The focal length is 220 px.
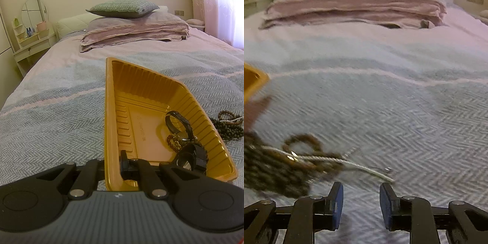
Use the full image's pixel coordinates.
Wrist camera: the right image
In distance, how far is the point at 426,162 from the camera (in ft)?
0.76

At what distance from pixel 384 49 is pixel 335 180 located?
0.41 meters

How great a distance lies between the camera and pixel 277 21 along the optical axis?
0.82m

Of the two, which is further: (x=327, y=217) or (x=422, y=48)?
(x=422, y=48)

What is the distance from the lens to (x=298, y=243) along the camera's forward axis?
5.9 centimetres

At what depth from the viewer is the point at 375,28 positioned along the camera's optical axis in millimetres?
742

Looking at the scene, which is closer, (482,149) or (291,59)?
(482,149)

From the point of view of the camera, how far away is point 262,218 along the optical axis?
0.07m

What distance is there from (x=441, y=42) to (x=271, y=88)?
48.5cm

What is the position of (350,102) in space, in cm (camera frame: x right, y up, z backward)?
(-2.1, 2.6, -30.8)

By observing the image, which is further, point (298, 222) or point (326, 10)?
point (326, 10)

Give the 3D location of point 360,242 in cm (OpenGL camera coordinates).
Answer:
(-0.3, -9.0, -15.3)

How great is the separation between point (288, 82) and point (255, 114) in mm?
91

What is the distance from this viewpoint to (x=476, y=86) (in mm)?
346

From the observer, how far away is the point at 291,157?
0.755 feet

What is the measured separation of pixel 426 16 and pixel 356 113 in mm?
692

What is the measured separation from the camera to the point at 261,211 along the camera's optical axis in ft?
0.25

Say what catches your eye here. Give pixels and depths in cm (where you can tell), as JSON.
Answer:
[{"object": "bed", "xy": [452, 121], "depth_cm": 28.7}, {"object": "cord", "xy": [361, 167]}]
